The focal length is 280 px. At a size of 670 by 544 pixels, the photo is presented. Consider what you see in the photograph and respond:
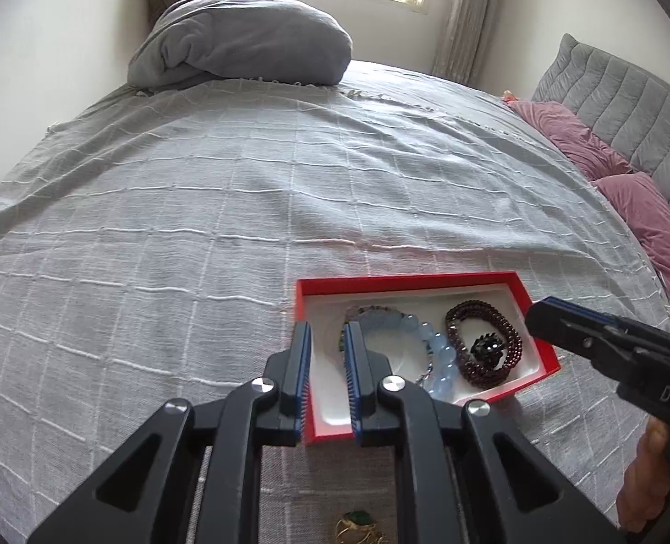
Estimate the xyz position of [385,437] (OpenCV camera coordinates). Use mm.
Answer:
(14, 46, 67)

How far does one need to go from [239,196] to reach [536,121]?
130.5 centimetres

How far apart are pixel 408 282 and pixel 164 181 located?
0.299 m

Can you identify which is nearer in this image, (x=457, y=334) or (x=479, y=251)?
(x=457, y=334)

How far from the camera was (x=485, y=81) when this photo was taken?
172.2cm

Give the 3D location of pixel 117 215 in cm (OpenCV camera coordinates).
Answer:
(-24.3, -6.0, 24.2)

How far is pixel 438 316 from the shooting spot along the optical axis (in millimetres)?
181

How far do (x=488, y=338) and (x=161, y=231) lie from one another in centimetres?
29.7

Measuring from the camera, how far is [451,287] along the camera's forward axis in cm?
19.3

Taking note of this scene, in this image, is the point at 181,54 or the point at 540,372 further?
the point at 181,54

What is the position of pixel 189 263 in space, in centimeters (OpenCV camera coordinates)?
(-12.6, -0.7, 22.3)

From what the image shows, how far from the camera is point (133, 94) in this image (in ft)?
1.621

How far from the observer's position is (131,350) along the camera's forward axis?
0.541 ft

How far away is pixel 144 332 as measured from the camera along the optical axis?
0.177 meters

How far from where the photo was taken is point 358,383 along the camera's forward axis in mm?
81

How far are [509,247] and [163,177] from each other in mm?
423

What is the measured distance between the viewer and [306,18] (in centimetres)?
49.1

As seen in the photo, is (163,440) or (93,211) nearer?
(163,440)

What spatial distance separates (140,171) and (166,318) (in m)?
0.237

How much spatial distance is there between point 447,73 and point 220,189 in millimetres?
2287

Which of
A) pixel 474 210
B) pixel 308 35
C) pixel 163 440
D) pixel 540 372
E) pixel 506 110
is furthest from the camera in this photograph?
pixel 506 110

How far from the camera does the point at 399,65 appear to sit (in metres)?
1.753

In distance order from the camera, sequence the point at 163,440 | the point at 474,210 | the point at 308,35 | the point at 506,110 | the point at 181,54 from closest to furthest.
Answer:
the point at 163,440, the point at 474,210, the point at 181,54, the point at 308,35, the point at 506,110
